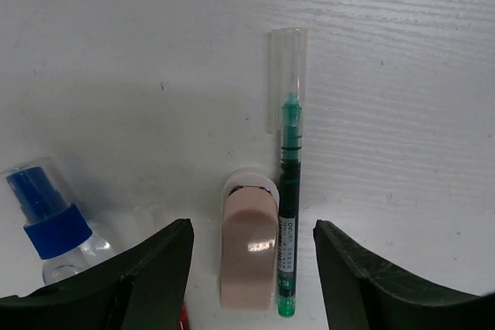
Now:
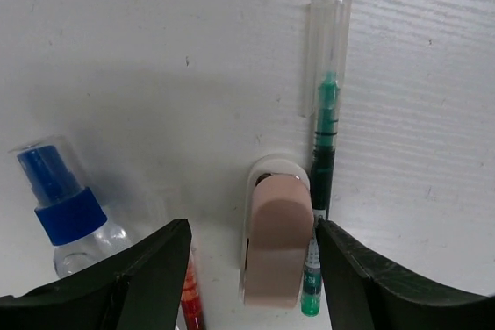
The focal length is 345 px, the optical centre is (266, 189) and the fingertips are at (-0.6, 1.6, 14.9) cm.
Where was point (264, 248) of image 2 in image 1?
[236, 255]
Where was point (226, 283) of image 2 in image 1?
[206, 289]
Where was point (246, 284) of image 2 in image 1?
[222, 290]
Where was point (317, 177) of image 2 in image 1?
[285, 188]
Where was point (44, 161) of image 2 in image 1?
[31, 181]
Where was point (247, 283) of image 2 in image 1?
[223, 289]
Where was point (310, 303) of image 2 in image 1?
[285, 305]
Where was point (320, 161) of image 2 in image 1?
[287, 173]
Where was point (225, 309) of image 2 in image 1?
[207, 313]
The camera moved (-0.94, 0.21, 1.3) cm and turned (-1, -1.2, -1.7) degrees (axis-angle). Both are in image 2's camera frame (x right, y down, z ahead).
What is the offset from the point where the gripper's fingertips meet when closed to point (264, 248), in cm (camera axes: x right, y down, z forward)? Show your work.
Match in image 1: (236, 255)
Lens distortion: small
With the camera's turn undone = (236, 255) rotated by (1, 1.2, 1.7) degrees = (242, 248)
Shift in x = 242 - 264 = -22 px
Pixels from centre = 242 - 266 = -24 px
Depth = (focal length * move right - pixels from centre * move ahead) / shift = (345 * (-0.94) - (-24) * 1.3) / (-22) = (-324.3 - (-31.2)) / (-22) = -293.1 / (-22) = 13.3 cm
Right of the camera = (x - centre x) * depth / focal length = (264 - 266) * 13.3 / 345 = -0.1 cm
Down from the camera = (y - centre y) * depth / focal length = (248 - 189) * 13.3 / 345 = 2.3 cm
From the fingertips = (right, down, depth) - fingertips = (-0.1, 2.3, 13.3) - (-0.6, 1.6, 14.9) = (0.5, 0.7, -1.6) cm
Between the fingers? yes
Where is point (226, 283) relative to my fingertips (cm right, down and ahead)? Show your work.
Match in image 1: (206, 289)
Lens distortion: small
With the camera's turn undone = (206, 289) rotated by (1, 1.2, 1.7) degrees = (211, 280)
Shift in x = 211 - 226 = -15 px
Pixels from centre = 211 - 266 = -55 px
Depth = (focal length * move right - pixels from centre * move ahead) / shift = (345 * (-0.94) - (-55) * 1.3) / (-15) = (-324.3 - (-71.5)) / (-15) = -252.8 / (-15) = 16.9 cm
Right of the camera = (x - centre x) * depth / focal length = (226 - 266) * 16.9 / 345 = -2.0 cm
Down from the camera = (y - centre y) * depth / focal length = (283 - 189) * 16.9 / 345 = 4.6 cm
From the fingertips = (right, down, depth) - fingertips = (-2.0, 4.6, 16.9) - (-0.6, 1.6, 14.9) = (-1.4, 3.0, 2.0) cm
Between the fingers? no
